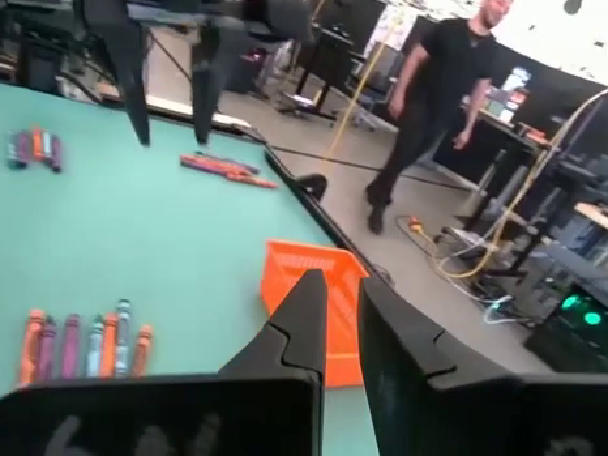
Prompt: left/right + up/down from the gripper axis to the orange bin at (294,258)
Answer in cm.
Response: left by 2.5 centimetres; down by 13.5 centimetres

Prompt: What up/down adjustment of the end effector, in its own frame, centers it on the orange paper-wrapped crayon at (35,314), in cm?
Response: down by 11.6 centimetres

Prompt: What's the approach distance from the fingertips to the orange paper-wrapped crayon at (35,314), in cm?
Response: about 17.1 centimetres

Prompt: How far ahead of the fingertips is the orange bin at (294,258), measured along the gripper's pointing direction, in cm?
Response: about 31.0 centimetres

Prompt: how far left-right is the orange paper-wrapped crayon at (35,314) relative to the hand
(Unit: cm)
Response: left by 21.2 centimetres

